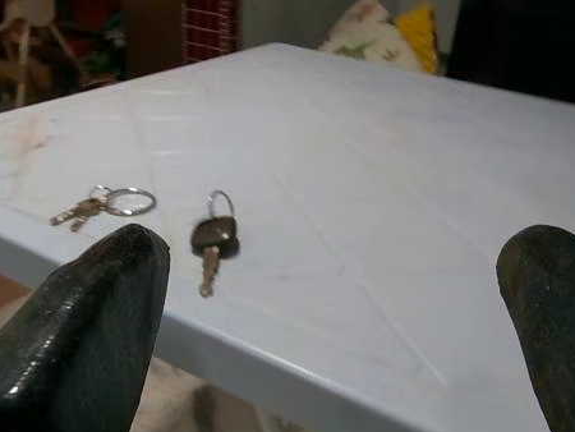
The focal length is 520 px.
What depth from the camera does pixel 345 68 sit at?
3.103 ft

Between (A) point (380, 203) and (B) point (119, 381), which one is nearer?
(B) point (119, 381)

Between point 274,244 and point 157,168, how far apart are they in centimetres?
17.0

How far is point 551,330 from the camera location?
83 millimetres

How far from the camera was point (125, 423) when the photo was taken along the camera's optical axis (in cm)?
8.0

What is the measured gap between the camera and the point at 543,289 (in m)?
0.086

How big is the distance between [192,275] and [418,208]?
217 millimetres

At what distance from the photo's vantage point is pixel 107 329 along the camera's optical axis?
7.2cm

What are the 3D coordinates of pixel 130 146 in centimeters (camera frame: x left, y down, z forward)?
(16.0, -7.1, 53.5)

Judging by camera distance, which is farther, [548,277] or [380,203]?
[380,203]

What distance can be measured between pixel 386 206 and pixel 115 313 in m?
0.401

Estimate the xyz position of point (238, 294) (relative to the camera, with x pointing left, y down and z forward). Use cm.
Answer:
(3.1, 5.0, 33.0)

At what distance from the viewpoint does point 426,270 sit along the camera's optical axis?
14.67 inches

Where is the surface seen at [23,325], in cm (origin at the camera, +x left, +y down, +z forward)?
(3.3, 1.4, 6.6)

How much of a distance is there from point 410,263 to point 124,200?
0.774ft

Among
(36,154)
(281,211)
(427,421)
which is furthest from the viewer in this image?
(36,154)

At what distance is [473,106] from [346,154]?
0.384 m

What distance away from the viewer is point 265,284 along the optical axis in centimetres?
34.2

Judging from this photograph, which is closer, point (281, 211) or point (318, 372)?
point (318, 372)

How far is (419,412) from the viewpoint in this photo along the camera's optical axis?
25.8 centimetres

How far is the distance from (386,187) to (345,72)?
1.611 ft

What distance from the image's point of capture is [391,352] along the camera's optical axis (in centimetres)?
29.5

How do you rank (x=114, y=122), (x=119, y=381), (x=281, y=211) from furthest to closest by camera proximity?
(x=114, y=122)
(x=281, y=211)
(x=119, y=381)
